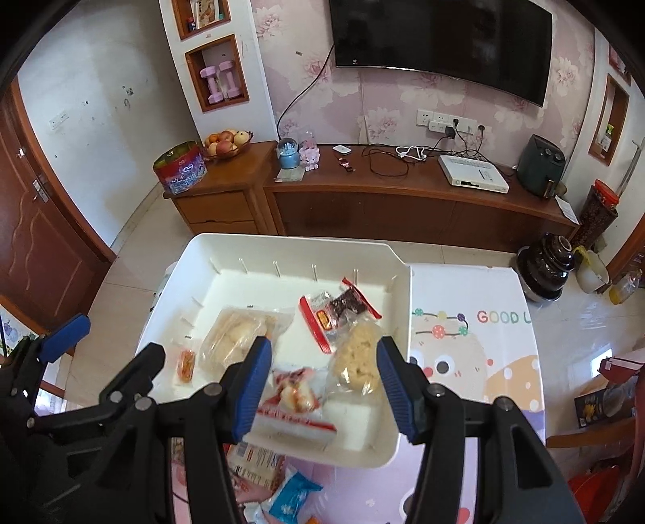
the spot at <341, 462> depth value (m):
0.169
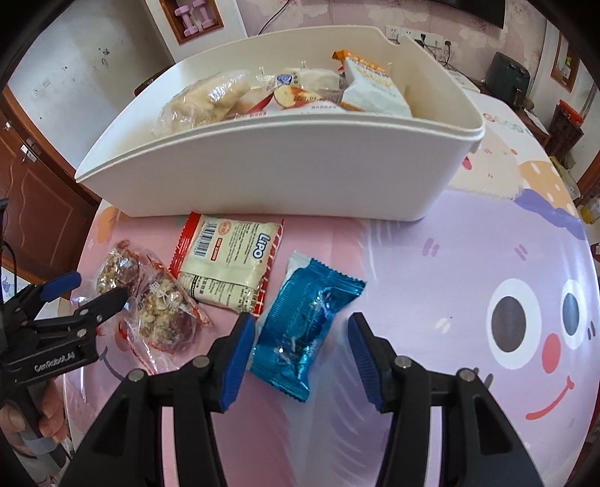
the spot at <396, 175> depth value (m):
0.101
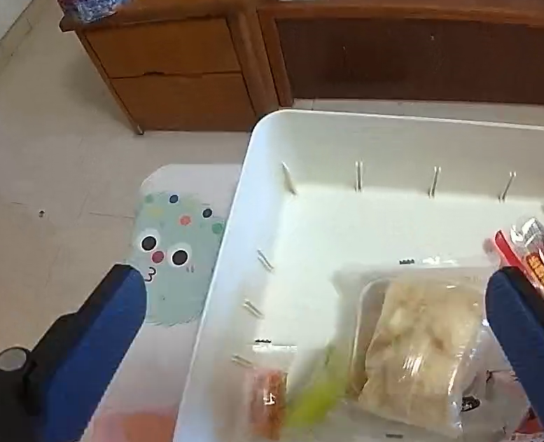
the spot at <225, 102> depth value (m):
1.112
